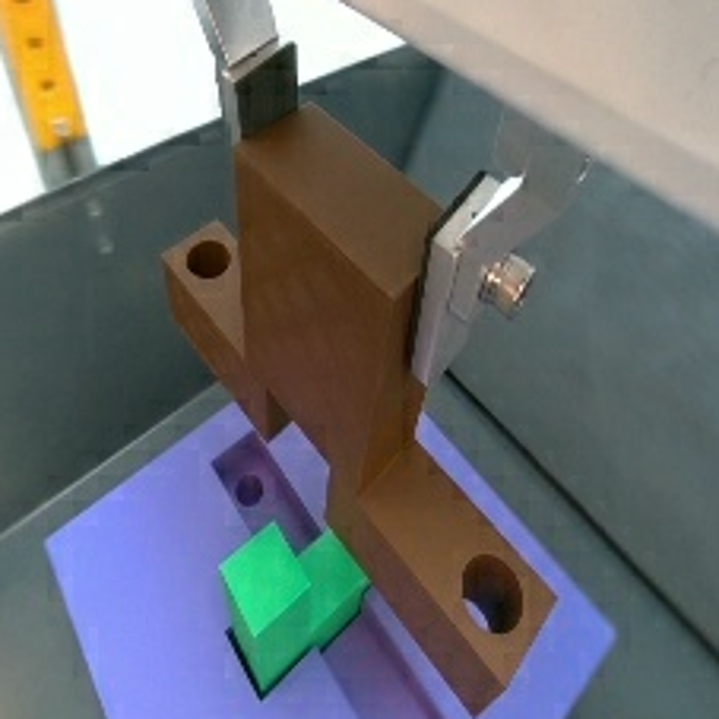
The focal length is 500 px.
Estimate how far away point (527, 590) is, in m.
0.154
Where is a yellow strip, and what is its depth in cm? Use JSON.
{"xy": [36, 58], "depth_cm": 30.4}
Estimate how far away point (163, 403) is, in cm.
39.3
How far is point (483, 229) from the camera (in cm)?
10.3
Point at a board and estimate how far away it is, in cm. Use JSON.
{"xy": [144, 616], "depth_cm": 26.3}
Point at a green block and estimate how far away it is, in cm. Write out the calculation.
Pixel: (280, 587)
Edge pixels: (242, 550), (295, 658)
Span in the image = √((295 - 242)² + (658 - 550)²) = 120 px
Actual span ≈ 5.7 cm
Depth = focal length × actual span / span in the image = 500 × 5.7 / 120 = 23.8 cm
